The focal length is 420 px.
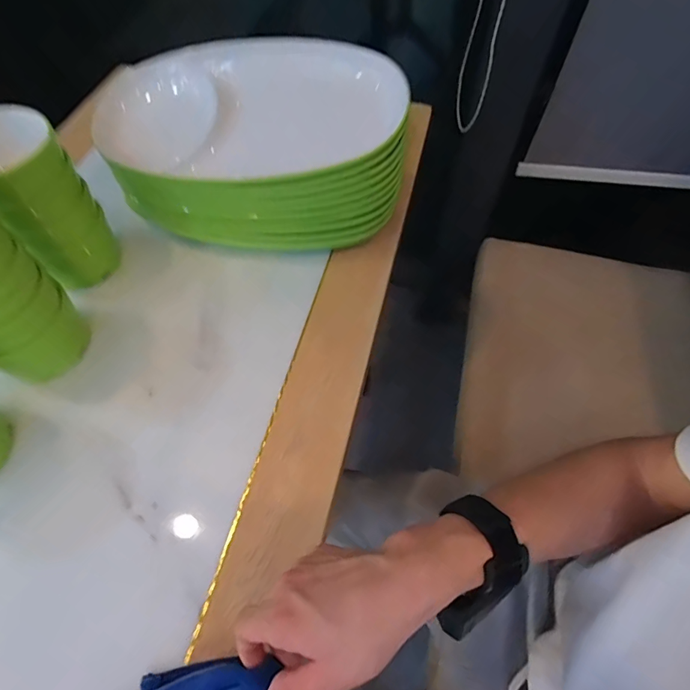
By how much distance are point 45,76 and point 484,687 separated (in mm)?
2118

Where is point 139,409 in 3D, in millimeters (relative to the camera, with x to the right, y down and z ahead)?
(-210, 65, 426)

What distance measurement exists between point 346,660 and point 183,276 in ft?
1.44

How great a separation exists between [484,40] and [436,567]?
0.79m

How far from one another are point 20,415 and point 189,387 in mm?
175

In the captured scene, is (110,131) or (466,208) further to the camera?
(466,208)

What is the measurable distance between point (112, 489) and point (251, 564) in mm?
148

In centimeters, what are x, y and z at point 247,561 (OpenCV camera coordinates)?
(-8.5, 19.0, 36.5)

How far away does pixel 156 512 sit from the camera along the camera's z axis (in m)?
0.38

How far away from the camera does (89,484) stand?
39.0cm

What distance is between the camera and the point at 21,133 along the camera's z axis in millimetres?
416

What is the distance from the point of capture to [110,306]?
0.50 metres

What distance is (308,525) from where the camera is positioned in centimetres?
37.9

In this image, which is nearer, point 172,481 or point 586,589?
point 586,589

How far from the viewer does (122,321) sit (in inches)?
19.19

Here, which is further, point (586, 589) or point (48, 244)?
point (48, 244)

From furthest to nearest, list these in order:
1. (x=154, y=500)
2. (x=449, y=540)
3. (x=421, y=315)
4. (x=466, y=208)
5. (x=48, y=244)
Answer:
(x=421, y=315), (x=466, y=208), (x=48, y=244), (x=154, y=500), (x=449, y=540)

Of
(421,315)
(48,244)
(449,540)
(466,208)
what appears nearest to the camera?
(449,540)

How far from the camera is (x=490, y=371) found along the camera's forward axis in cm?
70.7

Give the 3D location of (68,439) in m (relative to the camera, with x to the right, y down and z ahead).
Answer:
(-0.273, 0.094, 0.412)

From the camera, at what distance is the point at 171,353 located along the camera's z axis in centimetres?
46.1

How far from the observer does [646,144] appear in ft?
2.50

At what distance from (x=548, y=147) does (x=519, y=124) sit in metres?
0.08
